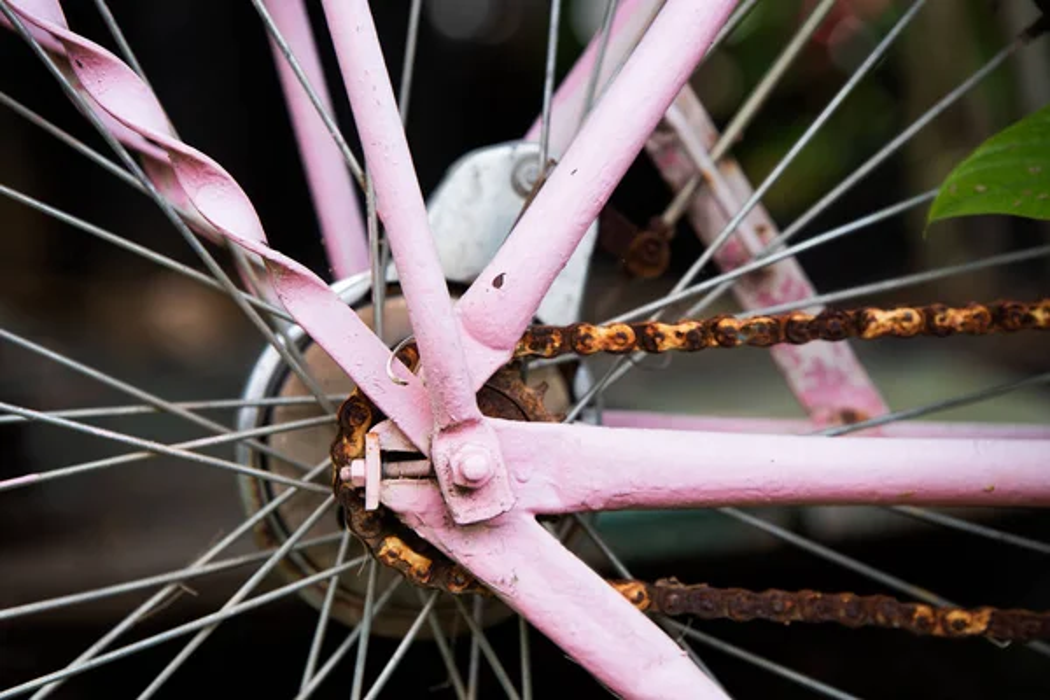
d(pixel column 375, row 445, the rusty bicycle chain at column 835, row 611): 0.188 metres
the rusty bicycle chain at column 835, row 611 camera range: 0.626 metres
pixel column 658, row 338 camera depth: 0.611 metres
